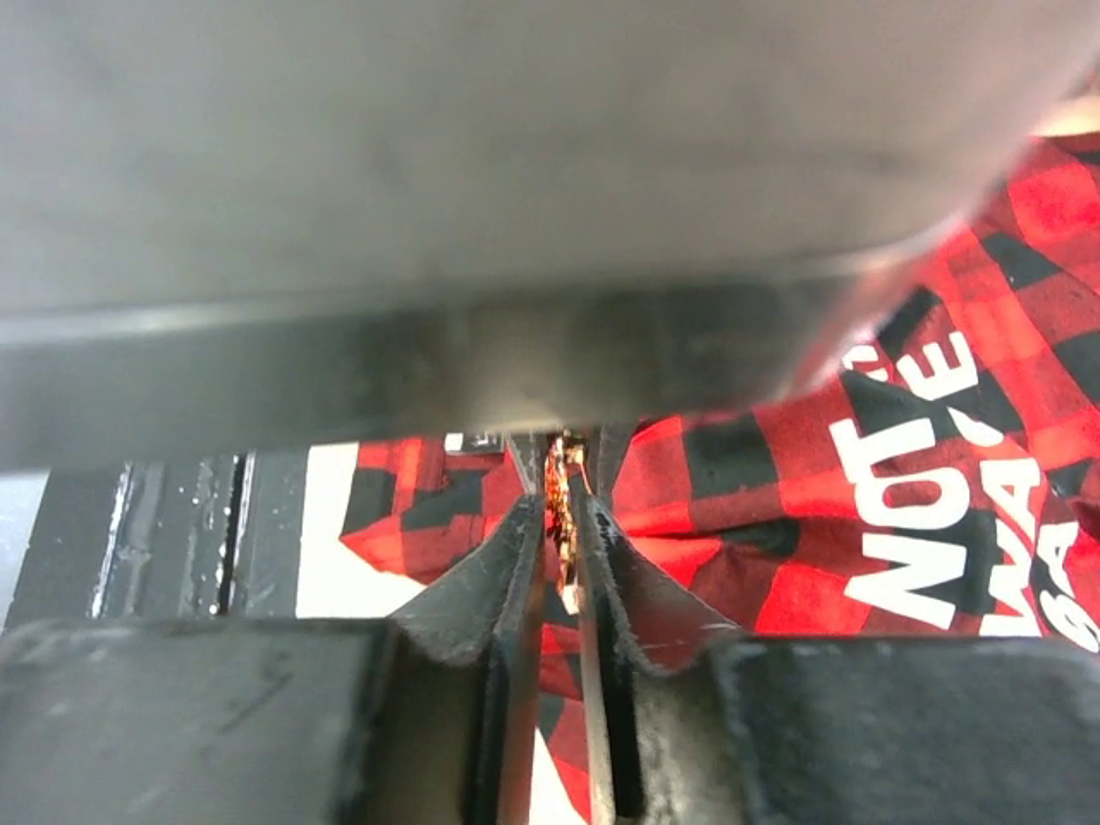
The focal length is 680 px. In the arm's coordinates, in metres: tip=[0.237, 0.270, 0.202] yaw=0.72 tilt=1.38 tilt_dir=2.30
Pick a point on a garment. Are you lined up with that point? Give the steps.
Garment: at (918, 497)
Going straight down, the gripper lands at: (557, 504)
Error right in the picture ≈ 0.123 m
Error up in the picture ≈ 0.039 m
Picture right, in the arm's axes = (cos(yaw), sin(yaw)) = (cos(0.72), sin(0.72)) = (0.752, 0.659)
Picture up, in the arm's axes = (-sin(yaw), cos(yaw)) = (-0.659, 0.752)
Move = error right × picture right + error up × picture up = 0.123 × (0.752, 0.659) + 0.039 × (-0.659, 0.752) = (0.067, 0.110) m
Goal = tip + move = (0.237, 0.270) + (0.067, 0.110) = (0.304, 0.380) m
Length of the move = √(0.067² + 0.110²) = 0.129 m
Lined up (within 0.02 m)? 0.129 ≥ 0.02, so no
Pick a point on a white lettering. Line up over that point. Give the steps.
White lettering: at (934, 562)
Going straight down, the gripper lands at: (557, 504)
Error right in the picture ≈ 0.129 m
Error up in the picture ≈ 0.018 m (as if seen from straight overhead; perspective puts the point's pixel below the landing spot)
Picture right, in the arm's axes = (cos(yaw), sin(yaw)) = (cos(0.72), sin(0.72)) = (0.752, 0.659)
Picture up, in the arm's axes = (-sin(yaw), cos(yaw)) = (-0.659, 0.752)
Move = error right × picture right + error up × picture up = 0.129 × (0.752, 0.659) + 0.018 × (-0.659, 0.752) = (0.085, 0.099) m
Goal = tip + move = (0.237, 0.270) + (0.085, 0.099) = (0.322, 0.369) m
Length of the move = √(0.085² + 0.099²) = 0.130 m
Lined up already (within 0.02 m)? 0.130 ≥ 0.02, so no
